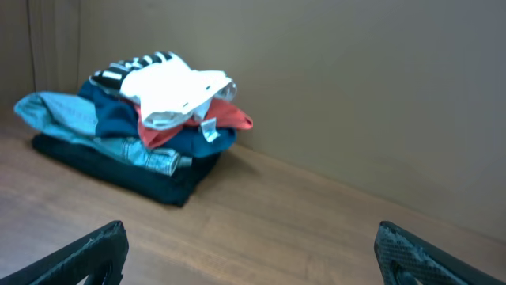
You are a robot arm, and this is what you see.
Prompt: What's the horizontal offset of the garment @ (x=169, y=189) from the tool tip in this view (cm)? Leave out the unit. Count right as positive.
Response: -13.0

Prompt: Along the direction of approach, how far does the garment @ (x=169, y=189) lie ahead of the tips (cm)? Leave out the unit.
Response: 25.4

